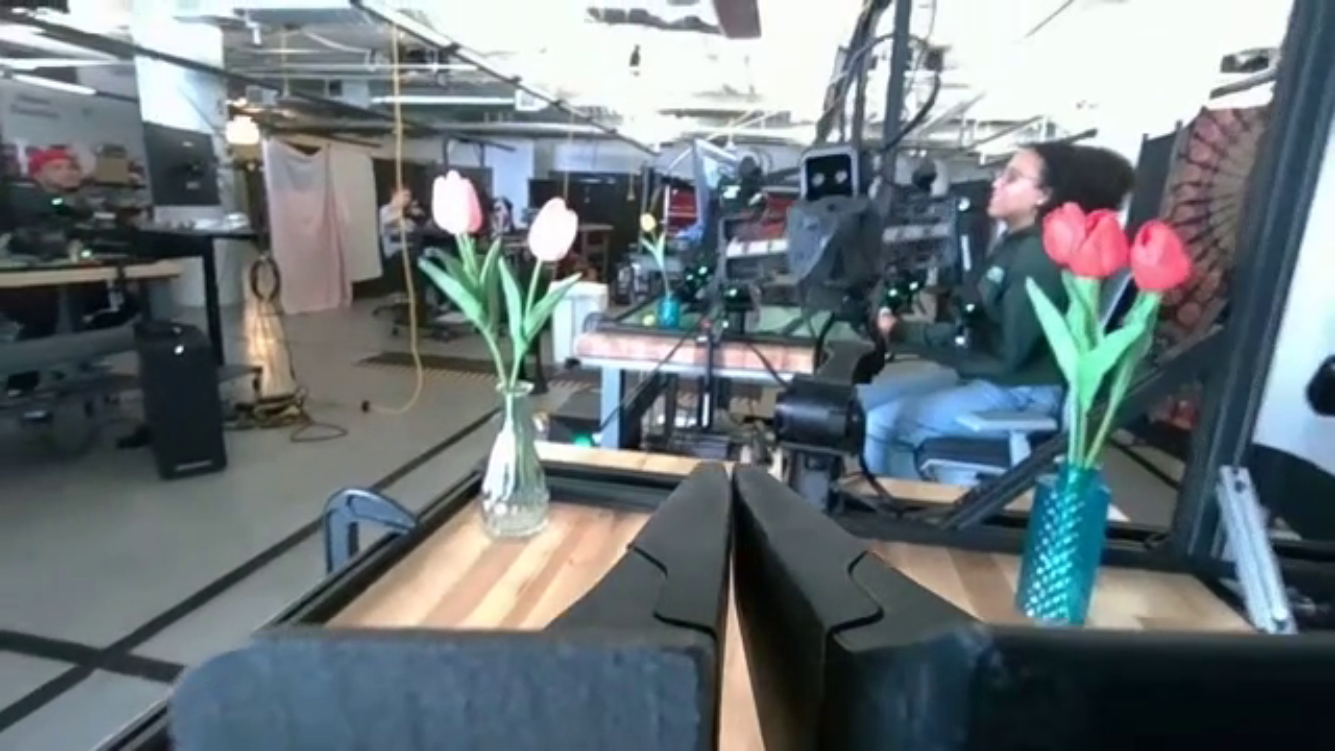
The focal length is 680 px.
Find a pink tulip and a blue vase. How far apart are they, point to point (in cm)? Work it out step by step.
Pink tulip: pixel (553, 230), depth ≈ 53.7 cm
Blue vase: pixel (1073, 497), depth ≈ 53.3 cm
Offset across the image ≈ 46.4 cm
Depth offset = 53.7 − 53.3 = 0.4 cm
Distance = √(offset across the image² + depth offset²) = √(46.4² + 0.4²) = 46.4 cm
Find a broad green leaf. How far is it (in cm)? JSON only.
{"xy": [1050, 316], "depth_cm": 54.7}
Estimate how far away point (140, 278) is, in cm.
313.6
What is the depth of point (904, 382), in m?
2.113
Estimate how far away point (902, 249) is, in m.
0.528
